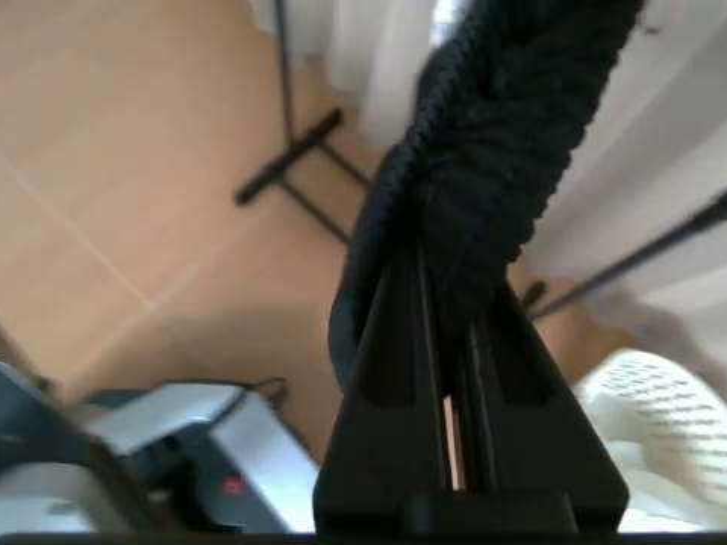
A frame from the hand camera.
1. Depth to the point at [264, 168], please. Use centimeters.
139.0
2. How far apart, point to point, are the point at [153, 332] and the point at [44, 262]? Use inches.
12.2
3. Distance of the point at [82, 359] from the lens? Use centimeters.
116.7
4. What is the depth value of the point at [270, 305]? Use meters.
1.268
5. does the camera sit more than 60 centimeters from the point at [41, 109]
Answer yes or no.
yes
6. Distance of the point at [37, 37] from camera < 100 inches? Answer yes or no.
yes
